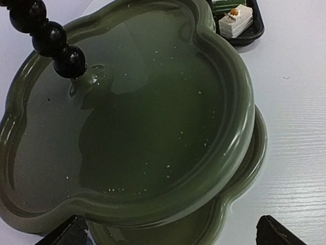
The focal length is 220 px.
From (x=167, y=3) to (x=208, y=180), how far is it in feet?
0.531

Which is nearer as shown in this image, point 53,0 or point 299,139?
point 299,139

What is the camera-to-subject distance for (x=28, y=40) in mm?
467

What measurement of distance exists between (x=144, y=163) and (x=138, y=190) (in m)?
0.015

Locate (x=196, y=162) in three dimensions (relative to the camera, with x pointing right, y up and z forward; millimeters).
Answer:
(16, -19, 102)

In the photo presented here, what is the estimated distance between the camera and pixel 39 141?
15.5cm

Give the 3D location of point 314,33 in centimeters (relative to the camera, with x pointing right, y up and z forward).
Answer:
(26.4, 15.3, 28.9)

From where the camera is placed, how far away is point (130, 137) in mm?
128

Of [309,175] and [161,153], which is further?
[309,175]

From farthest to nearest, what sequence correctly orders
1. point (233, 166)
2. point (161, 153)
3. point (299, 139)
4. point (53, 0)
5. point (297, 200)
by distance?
1. point (53, 0)
2. point (299, 139)
3. point (297, 200)
4. point (161, 153)
5. point (233, 166)

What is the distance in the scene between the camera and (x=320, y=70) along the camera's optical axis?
0.823ft

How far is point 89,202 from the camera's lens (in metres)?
0.103

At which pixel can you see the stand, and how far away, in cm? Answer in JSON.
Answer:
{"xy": [134, 116], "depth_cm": 13.4}

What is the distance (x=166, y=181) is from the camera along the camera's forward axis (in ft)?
0.338

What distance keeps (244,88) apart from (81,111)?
11.2 centimetres

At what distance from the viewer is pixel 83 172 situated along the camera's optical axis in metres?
0.127

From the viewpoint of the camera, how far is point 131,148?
0.404 ft

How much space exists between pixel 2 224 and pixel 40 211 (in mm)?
285
